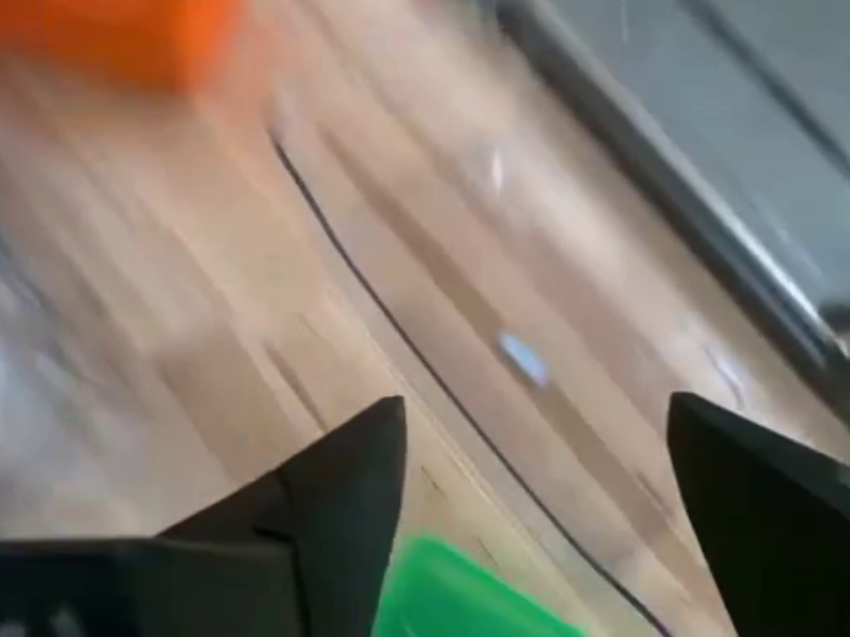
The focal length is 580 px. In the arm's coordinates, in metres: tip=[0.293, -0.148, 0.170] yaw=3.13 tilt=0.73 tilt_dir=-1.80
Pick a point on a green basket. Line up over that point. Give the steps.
Green basket: pixel (445, 598)
Where the gripper would land: (438, 488)
Gap right in the picture ~ 0.000 m
Gap up in the picture ~ -0.044 m
Picture right, in the arm's axes = (cos(yaw), sin(yaw)) = (cos(3.13), sin(3.13)) = (-1.000, 0.012)
Picture up, in the arm's axes = (-sin(yaw), cos(yaw)) = (-0.012, -1.000)
Move = gap right * picture right + gap up * picture up = 0.000 * (-1.000, 0.012) + (-0.044) * (-0.012, -1.000) = (0.001, 0.044) m
Goal = tip + move = (0.293, -0.148) + (0.001, 0.044) = (0.294, -0.104) m
Length of the move = sqrt(0.001**2 + 0.044**2) = 0.044 m
Already lined up (within 0.02 m)? 0.044 >= 0.02, so no
